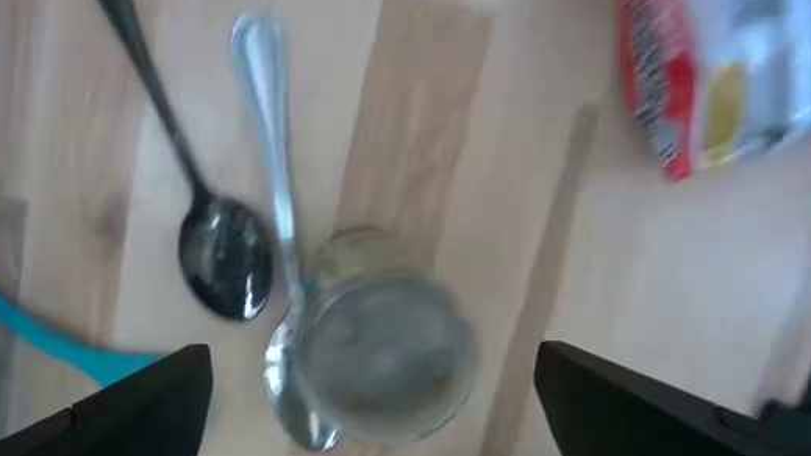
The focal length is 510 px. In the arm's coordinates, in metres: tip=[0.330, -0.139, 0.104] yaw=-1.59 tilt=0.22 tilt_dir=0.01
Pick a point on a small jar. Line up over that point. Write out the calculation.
Small jar: at (383, 350)
Where the gripper would land: (378, 351)
Error right in the picture ≈ 0.001 m
Error up in the picture ≈ 0.000 m
Picture right, in the arm's axes = (cos(yaw), sin(yaw)) = (cos(-1.59), sin(-1.59)) = (-0.019, -1.000)
Picture up, in the arm's axes = (-sin(yaw), cos(yaw)) = (1.000, -0.019)
Move = error right * picture right + error up * picture up = 0.001 * (-0.019, -1.000) + 0.000 * (1.000, -0.019) = (0.000, -0.001) m
Goal = tip + move = (0.330, -0.139) + (0.000, -0.001) = (0.330, -0.140) m
Distance to move = sqrt(0.000^2 + (-0.001)^2) = 0.001 m
Already lined up (within 0.02 m)? 0.001 < 0.02, so yes
